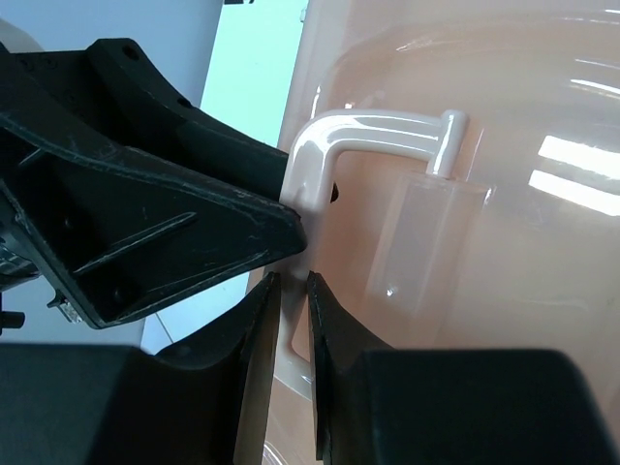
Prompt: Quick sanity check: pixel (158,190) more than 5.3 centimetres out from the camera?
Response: Yes

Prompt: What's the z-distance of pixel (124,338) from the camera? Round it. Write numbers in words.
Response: Ninety centimetres

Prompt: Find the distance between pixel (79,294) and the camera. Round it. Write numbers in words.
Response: Thirteen centimetres

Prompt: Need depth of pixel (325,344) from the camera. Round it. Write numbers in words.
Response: Eight centimetres

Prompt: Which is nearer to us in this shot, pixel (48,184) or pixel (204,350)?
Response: Pixel (204,350)

